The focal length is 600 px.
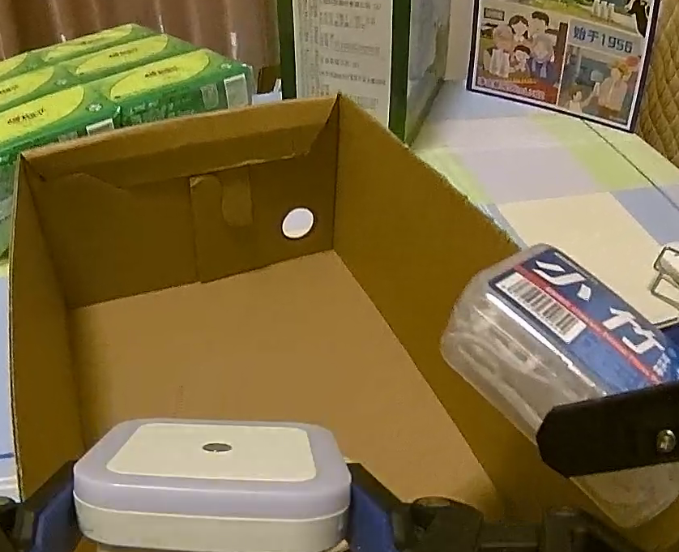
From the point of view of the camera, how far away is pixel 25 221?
29.2 cm

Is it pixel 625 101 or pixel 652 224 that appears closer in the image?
pixel 652 224

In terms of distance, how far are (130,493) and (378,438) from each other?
9.32 inches

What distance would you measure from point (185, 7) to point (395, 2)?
1.024 meters

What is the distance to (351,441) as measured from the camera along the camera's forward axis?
1.080 feet

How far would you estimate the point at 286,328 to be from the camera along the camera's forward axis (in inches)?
15.57

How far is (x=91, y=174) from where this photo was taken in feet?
1.124

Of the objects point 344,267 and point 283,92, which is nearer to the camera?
point 344,267

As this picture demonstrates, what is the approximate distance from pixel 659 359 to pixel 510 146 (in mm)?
504

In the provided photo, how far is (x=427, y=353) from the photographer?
0.360m

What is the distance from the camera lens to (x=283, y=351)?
37.9cm

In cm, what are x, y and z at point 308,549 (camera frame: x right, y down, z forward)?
(-0.5, 5.4, 11.3)

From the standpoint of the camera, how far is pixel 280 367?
1.210 ft

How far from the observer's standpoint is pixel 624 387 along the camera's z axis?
0.147m

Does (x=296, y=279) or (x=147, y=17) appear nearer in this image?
(x=296, y=279)

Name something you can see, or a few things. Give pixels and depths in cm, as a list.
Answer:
- white square plug adapter (212, 484): 11.3 cm
- open cardboard box (401, 192): 34.6 cm
- green-white carton (353, 23): 50.8 cm

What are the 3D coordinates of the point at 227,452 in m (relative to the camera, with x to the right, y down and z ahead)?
(-0.024, 0.039, 0.130)

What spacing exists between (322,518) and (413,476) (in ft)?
0.701
